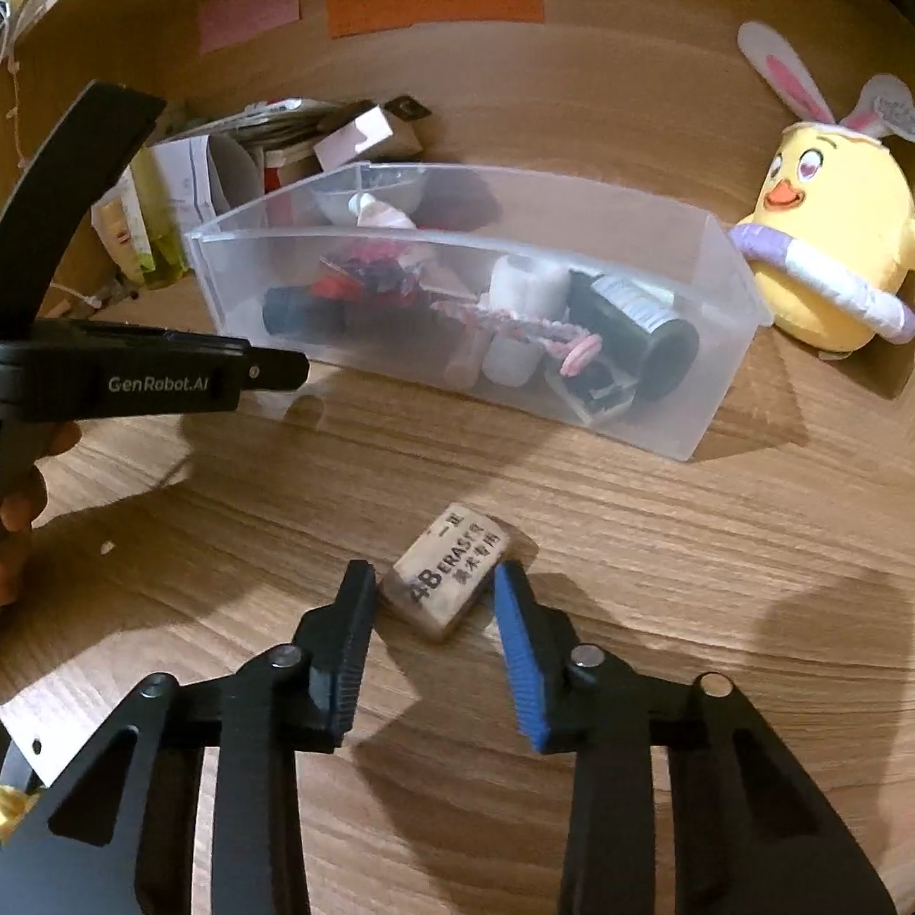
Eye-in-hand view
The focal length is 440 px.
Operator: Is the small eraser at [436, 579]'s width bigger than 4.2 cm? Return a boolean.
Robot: False
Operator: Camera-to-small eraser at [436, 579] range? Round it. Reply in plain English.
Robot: From where the picture was taken, the small eraser at [436, 579] is about 12 cm away.
